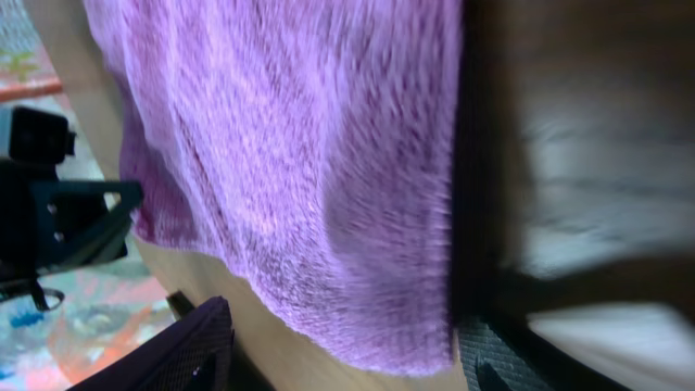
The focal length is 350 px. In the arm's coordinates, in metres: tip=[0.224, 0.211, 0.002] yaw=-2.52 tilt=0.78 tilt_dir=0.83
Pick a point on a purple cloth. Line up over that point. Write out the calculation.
Purple cloth: at (290, 93)
Spot straight below the gripper: (385, 287)
Gap right in the image ≈ -0.048 m
Gap up in the image ≈ 0.047 m
Image right, in the arm's axes = (cos(yaw), sin(yaw)) = (cos(-2.52), sin(-2.52)) = (-0.813, -0.582)
Image up, in the arm's axes = (-sin(yaw), cos(yaw)) = (0.582, -0.813)
Move = gap right × image right + gap up × image up = -0.048 × (-0.813, -0.582) + 0.047 × (0.582, -0.813) = (0.066, -0.010) m
Target = tip + move = (0.224, 0.211) + (0.066, -0.010) = (0.290, 0.201) m
Distance to move = √(0.066² + (-0.010)²) = 0.067 m
Lined up before the move (within 0.02 m)? 0.067 ≥ 0.02, so no
